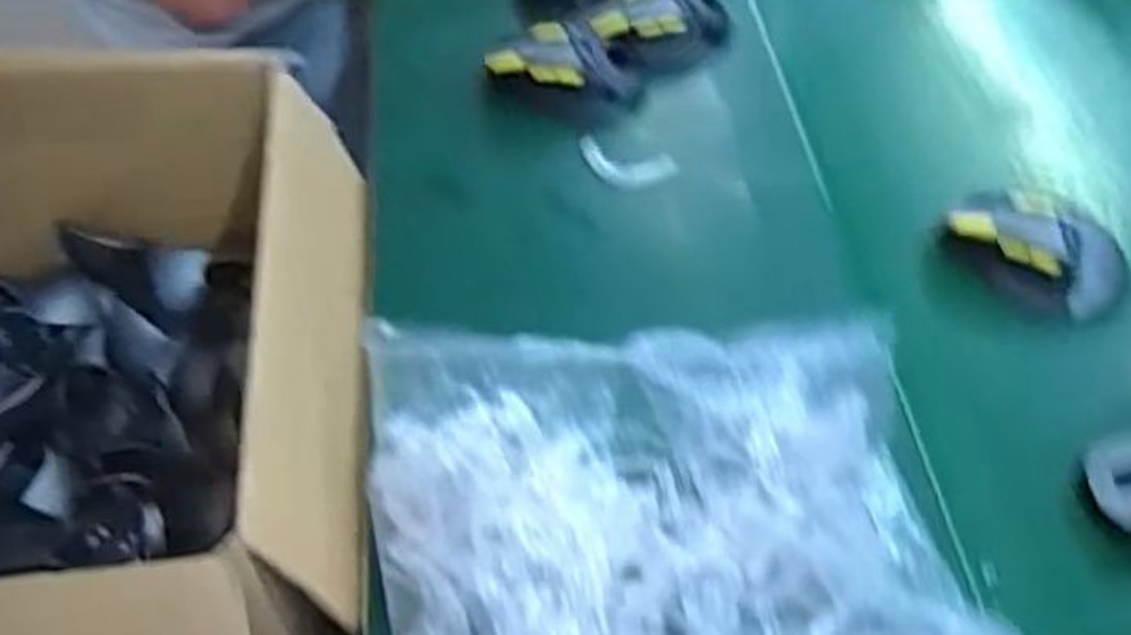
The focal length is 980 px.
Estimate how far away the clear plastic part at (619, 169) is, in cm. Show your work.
Edges: (579, 152), (678, 175)
Physical size ≈ 6.9 cm
Size in the image = √((678 − 579)² + (175 − 152)²) = 102 px
Depth = focal length × physical size ÷ size in the image = 980 × 6.9 ÷ 102 = 66.3 cm
